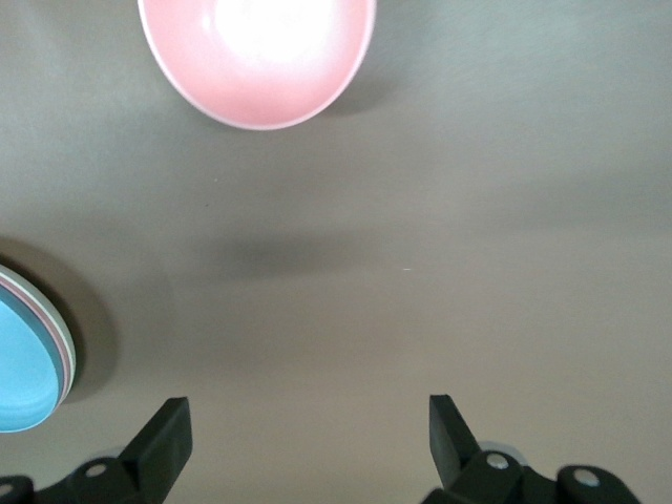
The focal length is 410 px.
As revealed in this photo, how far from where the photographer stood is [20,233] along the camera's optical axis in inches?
14.33

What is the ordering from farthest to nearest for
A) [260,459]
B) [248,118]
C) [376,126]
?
[260,459] → [376,126] → [248,118]

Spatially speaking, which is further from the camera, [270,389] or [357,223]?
[270,389]

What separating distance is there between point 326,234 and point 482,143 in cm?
14.0

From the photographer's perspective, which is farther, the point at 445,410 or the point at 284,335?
the point at 284,335

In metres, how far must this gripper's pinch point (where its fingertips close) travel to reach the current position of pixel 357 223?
0.192

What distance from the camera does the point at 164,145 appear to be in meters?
0.320

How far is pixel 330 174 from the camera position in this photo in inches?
12.57

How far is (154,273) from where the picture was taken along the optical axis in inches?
14.57

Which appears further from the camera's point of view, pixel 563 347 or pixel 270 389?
pixel 270 389

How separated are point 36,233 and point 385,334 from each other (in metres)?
0.330

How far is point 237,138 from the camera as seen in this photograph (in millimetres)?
313

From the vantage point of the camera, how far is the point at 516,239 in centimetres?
32.8

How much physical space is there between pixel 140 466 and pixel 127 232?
286 millimetres

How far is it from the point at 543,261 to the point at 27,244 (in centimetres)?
45.5

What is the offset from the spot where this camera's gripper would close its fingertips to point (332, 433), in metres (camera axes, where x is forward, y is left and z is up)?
(0.269, -0.004, -0.132)

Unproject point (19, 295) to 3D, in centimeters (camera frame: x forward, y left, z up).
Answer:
(34.6, 27.4, -3.6)

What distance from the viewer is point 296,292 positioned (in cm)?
36.5

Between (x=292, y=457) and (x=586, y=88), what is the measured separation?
1.459 feet

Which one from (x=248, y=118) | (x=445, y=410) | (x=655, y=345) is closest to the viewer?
(x=445, y=410)

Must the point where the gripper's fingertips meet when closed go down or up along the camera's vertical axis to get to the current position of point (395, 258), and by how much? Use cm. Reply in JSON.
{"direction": "up", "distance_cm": 5.5}

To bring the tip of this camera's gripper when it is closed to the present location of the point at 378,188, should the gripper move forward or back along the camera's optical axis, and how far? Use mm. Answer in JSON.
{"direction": "forward", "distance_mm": 157}

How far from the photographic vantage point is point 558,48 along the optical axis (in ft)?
0.887

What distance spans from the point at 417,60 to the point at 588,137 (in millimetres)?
136

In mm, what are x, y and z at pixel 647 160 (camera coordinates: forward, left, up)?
(294, -226, 69)

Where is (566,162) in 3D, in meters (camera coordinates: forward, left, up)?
(0.300, -0.169, 0.068)

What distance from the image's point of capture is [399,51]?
0.280 metres
